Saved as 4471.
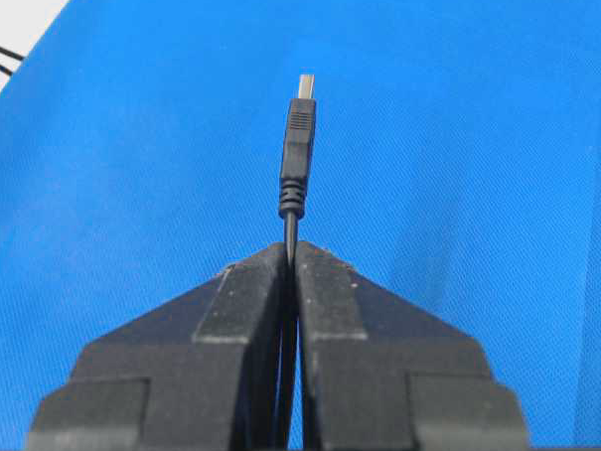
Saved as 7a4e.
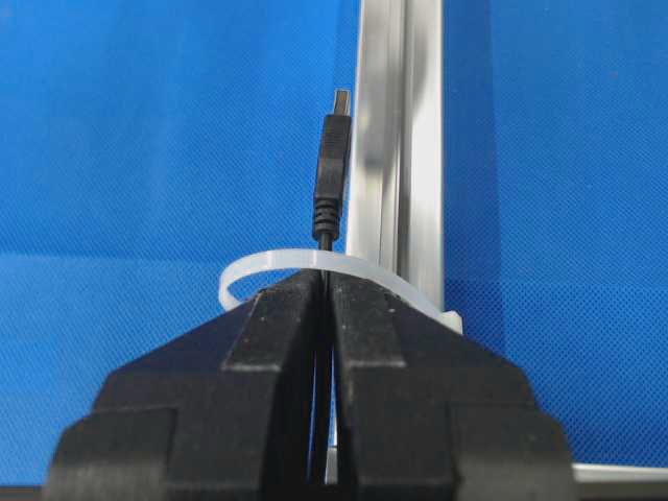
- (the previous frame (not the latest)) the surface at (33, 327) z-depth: 21.9 cm
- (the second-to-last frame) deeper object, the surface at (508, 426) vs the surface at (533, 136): The surface at (533, 136)
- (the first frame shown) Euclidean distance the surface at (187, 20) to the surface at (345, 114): 9.1 cm
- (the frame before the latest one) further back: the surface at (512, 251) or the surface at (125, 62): The surface at (125, 62)
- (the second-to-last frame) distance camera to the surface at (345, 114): 26.6 cm
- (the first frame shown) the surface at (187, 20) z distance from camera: 29.7 cm
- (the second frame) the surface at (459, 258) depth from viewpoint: 23.2 cm
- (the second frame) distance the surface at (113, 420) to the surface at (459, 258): 17.4 cm
